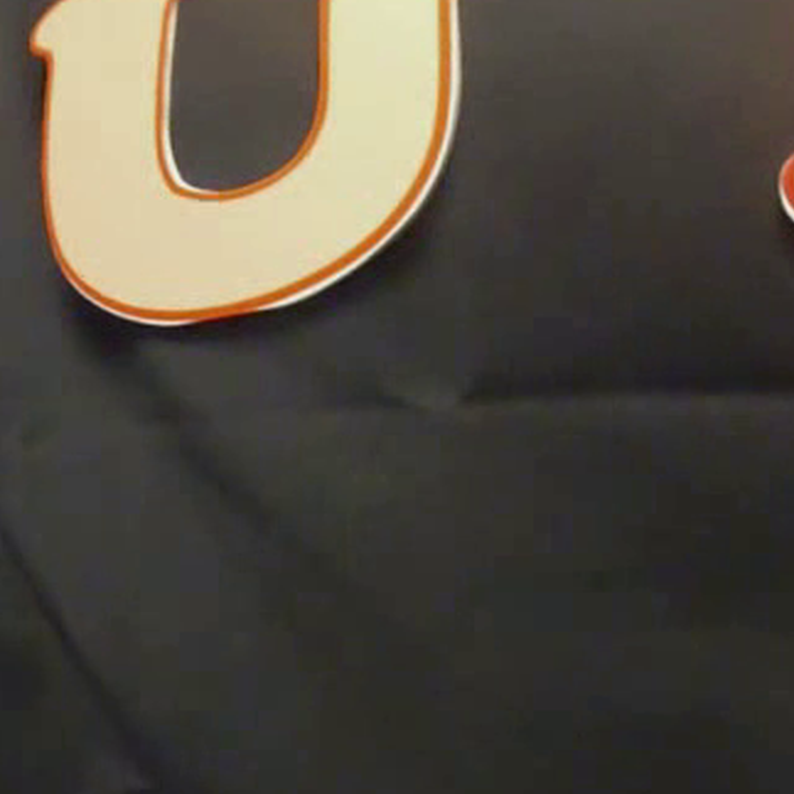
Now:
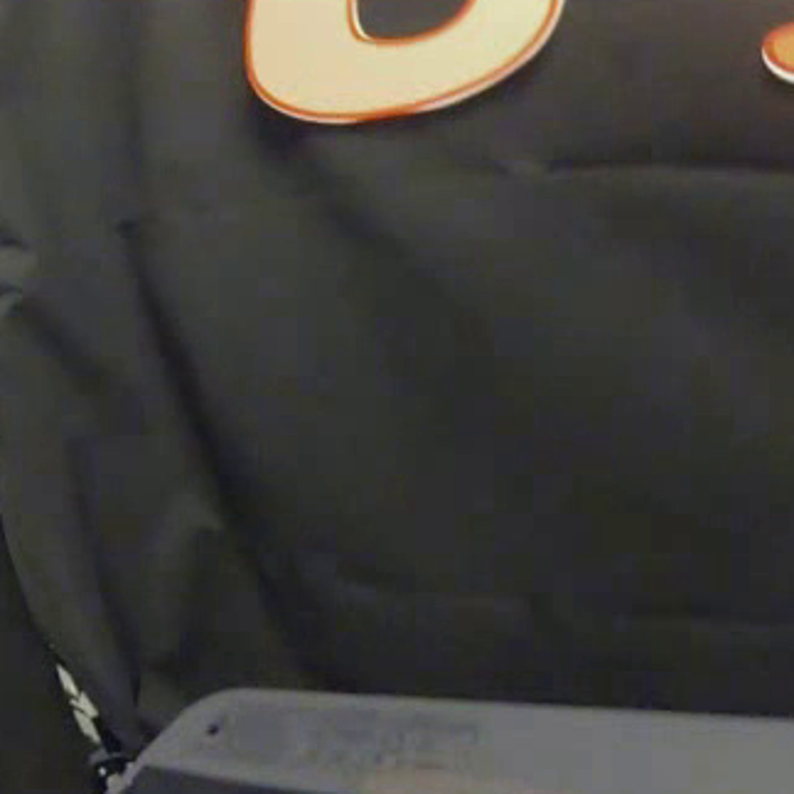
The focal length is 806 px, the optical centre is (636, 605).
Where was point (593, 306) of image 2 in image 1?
[551, 592]
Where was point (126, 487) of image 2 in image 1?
[34, 758]
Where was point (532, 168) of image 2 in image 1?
[441, 391]
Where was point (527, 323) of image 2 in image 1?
[463, 613]
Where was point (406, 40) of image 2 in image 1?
[244, 189]
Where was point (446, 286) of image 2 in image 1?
[348, 561]
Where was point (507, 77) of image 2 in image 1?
[390, 244]
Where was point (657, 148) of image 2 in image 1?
[624, 355]
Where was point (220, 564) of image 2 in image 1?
out of view
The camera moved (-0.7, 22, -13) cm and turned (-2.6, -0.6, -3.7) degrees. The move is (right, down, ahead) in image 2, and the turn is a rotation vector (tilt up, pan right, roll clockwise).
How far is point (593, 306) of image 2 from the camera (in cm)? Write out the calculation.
In image 1: (551, 592)
Lens distortion: too large to triangulate
Depth by eye: about 54.8 cm
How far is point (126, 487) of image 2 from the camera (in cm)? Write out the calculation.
In image 1: (34, 758)
Lens distortion: too large to triangulate
Depth by eye: about 66.3 cm
